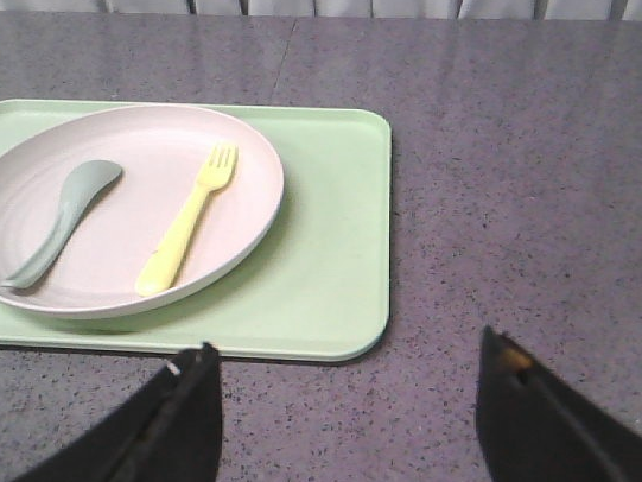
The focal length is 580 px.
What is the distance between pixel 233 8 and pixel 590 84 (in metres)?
0.419

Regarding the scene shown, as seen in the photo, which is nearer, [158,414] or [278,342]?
[158,414]

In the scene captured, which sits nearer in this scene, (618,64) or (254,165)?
(254,165)

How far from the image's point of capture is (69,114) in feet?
1.796

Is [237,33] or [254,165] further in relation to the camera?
[237,33]

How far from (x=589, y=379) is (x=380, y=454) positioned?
5.04 inches

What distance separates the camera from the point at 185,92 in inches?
22.79

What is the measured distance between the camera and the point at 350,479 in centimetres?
29.7

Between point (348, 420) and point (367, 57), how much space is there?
0.422 meters

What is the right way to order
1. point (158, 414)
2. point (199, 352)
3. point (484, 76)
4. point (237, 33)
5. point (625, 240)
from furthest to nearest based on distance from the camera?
point (237, 33) > point (484, 76) > point (625, 240) > point (199, 352) > point (158, 414)

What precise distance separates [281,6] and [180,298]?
1.491 feet

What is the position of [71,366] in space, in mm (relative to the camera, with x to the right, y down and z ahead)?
(-146, 73, 352)

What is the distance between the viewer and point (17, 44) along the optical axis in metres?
0.663

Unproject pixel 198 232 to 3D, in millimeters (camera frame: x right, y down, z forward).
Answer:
(-88, -6, 423)

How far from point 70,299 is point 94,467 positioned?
0.336 meters

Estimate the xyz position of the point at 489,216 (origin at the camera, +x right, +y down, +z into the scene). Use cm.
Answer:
(12.5, -1.8, 43.2)

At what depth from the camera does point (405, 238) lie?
0.419 m

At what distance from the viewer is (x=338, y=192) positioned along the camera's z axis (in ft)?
1.486

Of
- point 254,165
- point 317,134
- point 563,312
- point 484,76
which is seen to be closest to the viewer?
point 563,312

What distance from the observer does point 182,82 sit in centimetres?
59.3

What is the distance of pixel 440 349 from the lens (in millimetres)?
350

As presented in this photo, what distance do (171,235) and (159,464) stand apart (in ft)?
1.102

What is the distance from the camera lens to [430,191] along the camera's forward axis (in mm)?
455
